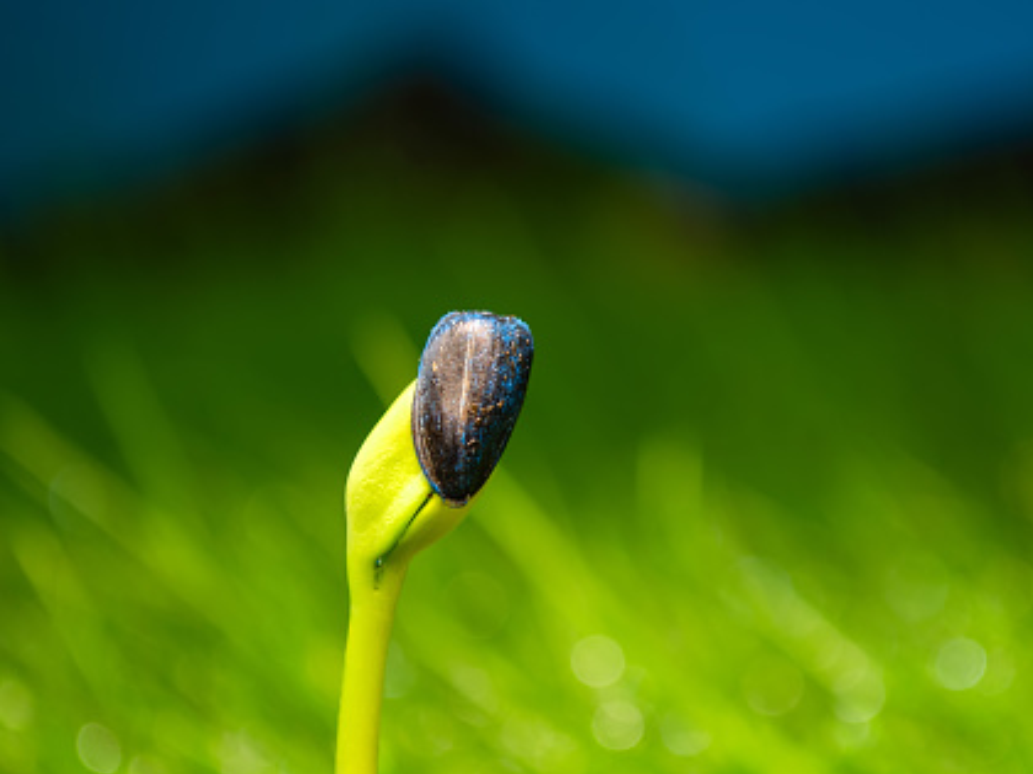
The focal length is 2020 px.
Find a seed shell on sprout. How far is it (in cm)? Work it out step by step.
Pixel: (468, 399)
Opposite edges: (446, 500), (490, 313)
Span in the image = √((490 - 446)² + (500 - 313)²) = 192 px
Real span ≈ 1.0 cm
Depth = focal length × real span / span in the image = 2020 × 1.0 / 192 = 10.5 cm
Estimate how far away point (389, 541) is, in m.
0.112
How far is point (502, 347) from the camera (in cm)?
11.1
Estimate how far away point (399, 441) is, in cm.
11.2
